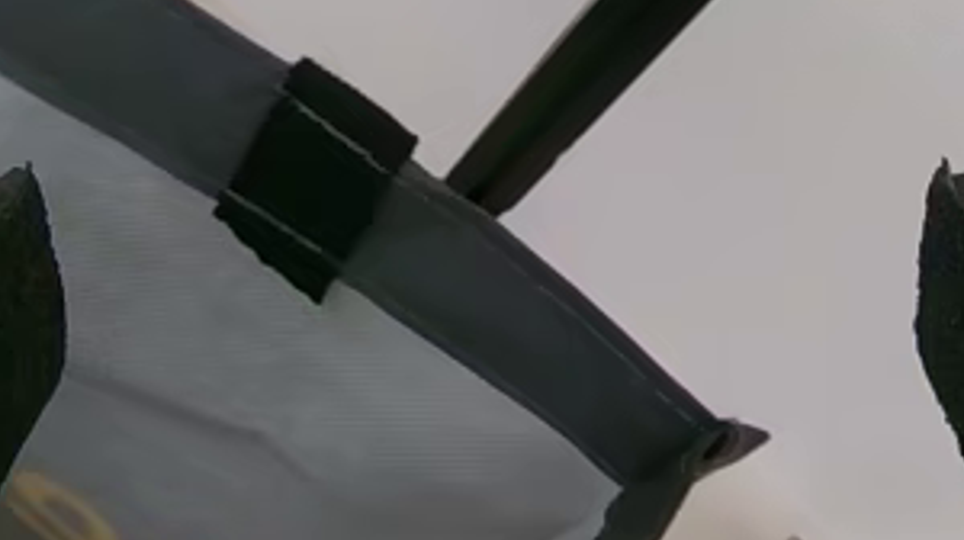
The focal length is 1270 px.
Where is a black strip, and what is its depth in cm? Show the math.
Location: (310, 184)
Edge pixels: (252, 143), (375, 219)
Span in the image = √((375 − 252)² + (219 − 143)²) = 145 px
Real span ≈ 2.6 cm
Distance from the camera = focal length × real span / span in the image = 1270 × 2.6 / 145 = 22.8 cm
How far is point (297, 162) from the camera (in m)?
0.224
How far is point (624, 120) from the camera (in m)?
0.642
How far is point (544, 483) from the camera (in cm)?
25.4
